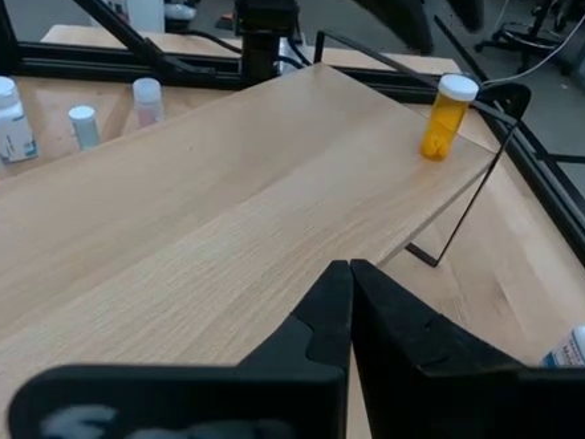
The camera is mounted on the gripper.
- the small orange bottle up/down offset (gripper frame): Up: 26 mm
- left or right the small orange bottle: Right
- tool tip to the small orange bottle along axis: 207 mm
